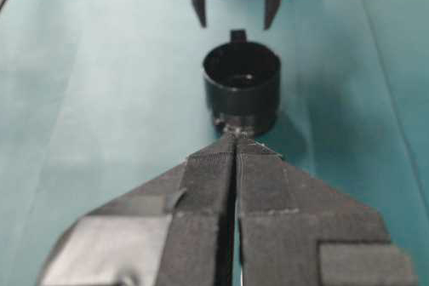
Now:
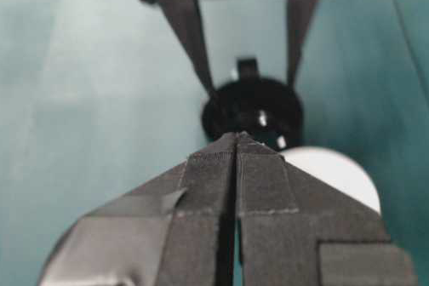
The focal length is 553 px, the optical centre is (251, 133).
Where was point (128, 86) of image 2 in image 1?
[134, 152]
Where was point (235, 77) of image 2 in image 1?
hidden
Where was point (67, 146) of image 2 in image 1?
[72, 208]
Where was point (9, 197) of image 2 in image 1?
[11, 255]
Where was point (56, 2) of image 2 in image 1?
[70, 67]
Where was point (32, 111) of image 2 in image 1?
[40, 172]
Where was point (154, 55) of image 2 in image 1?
[161, 124]
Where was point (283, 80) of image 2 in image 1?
hidden
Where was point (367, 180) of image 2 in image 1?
hidden
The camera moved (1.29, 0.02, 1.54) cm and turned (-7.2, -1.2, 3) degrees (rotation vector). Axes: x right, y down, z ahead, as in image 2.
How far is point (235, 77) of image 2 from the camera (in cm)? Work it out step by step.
Same point in image 1: hidden, so can't triangulate
Depth by eye ≈ 40.2 cm
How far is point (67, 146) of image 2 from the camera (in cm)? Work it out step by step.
Same point in image 1: (72, 208)
Lens distortion: small
Without the rotation = (72, 208) rotated by (7.2, 1.2, -3) degrees = (89, 147)
Disparity in x = 89 − 67 = 22 px
Pixels from centre = 89 − 251 = -162 px
Depth = (focal length × move right − pixels from centre × move ahead) / disparity = (553 × 1.29 − (-162) × 1.54) / 22 = (713.37 − (-249.48)) / 22 = 962.85 / 22 = 43.8 cm
